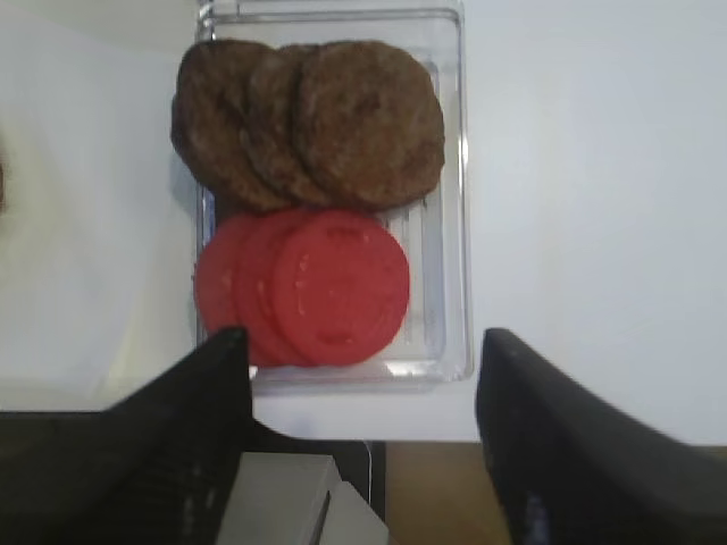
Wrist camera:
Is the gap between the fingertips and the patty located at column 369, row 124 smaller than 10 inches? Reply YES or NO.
YES.
